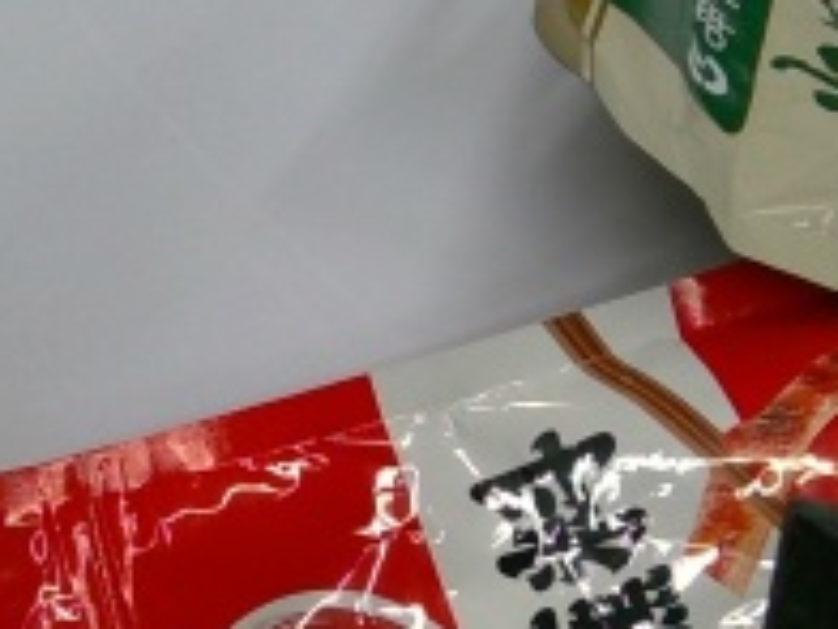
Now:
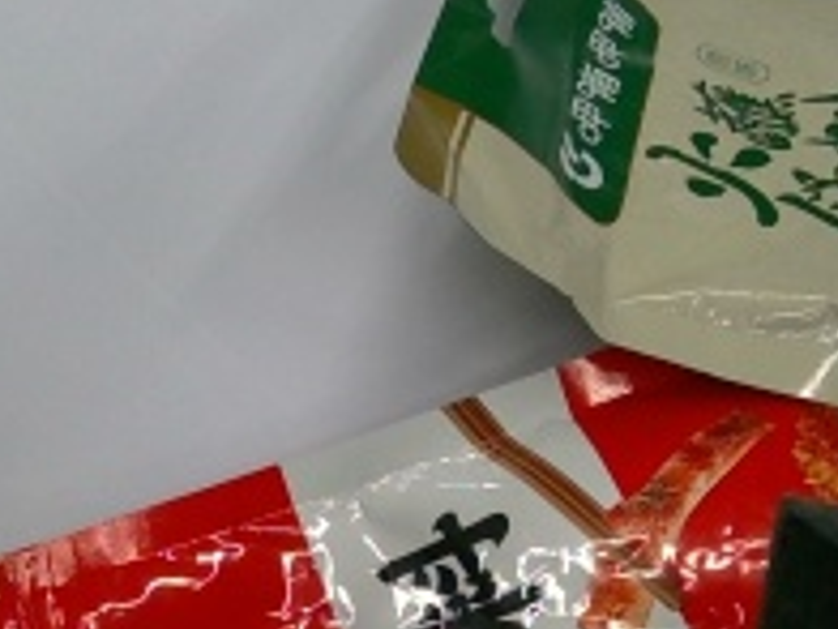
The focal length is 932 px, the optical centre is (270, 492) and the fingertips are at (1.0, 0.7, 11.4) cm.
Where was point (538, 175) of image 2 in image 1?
[669, 73]
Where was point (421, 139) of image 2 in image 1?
[555, 19]
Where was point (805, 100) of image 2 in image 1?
out of view
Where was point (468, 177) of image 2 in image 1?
[602, 65]
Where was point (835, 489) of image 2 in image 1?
out of view
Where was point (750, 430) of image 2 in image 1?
out of view
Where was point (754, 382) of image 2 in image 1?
out of view
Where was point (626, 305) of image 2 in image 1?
[756, 217]
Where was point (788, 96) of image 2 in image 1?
out of view
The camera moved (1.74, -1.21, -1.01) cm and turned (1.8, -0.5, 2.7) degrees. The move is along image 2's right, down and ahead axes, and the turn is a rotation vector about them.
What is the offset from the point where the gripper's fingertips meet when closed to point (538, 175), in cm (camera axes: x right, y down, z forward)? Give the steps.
Match in image 1: (669, 73)
Lens distortion: small
With the camera's turn undone = (669, 73) rotated by (-1.8, 0.5, -2.7) degrees = (654, 88)
Parallax in x = 654 − 538 = 116 px
Pixels from centre = 654 − 270 = 384 px
Depth = (focal length × move right − pixels from centre × move ahead) / parallax = (932 × 1.74 − 384 × (-1.01)) / 116 = (1621.68 − (-387.84)) / 116 = 2009.52 / 116 = 17.3 cm
Right of the camera = (x − centre x) × depth / focal length = (538 − 270) × 17.3 / 932 = 5.0 cm
Down from the camera = (y − centre y) × depth / focal length = (175 − 492) × 17.3 / 932 = -5.9 cm
Offset = (right, down, depth) − fingertips = (5.0, -5.9, 17.3) − (1.0, 0.7, 11.4) = (4.0, -6.6, 5.9) cm
Between the fingers? no
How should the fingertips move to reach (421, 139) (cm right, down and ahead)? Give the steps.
Match in image 1: (555, 19)
Lens distortion: small
With the camera's turn undone = (555, 19) rotated by (-1.8, 0.5, -2.7) degrees = (538, 41)
Parallax in x = 538 − 421 = 117 px
Pixels from centre = 538 − 270 = 268 px
Depth = (focal length × move right − pixels from centre × move ahead) / parallax = (932 × 1.74 − 268 × (-1.01)) / 117 = (1621.68 − (-270.68)) / 117 = 1892.36 / 117 = 16.2 cm
Right of the camera = (x − centre x) × depth / focal length = (421 − 270) × 16.2 / 932 = 2.6 cm
Down from the camera = (y − centre y) × depth / focal length = (139 − 492) × 16.2 / 932 = -6.1 cm
Offset = (right, down, depth) − fingertips = (2.6, -6.1, 16.2) − (1.0, 0.7, 11.4) = (1.6, -6.8, 4.8) cm
Between the fingers? no
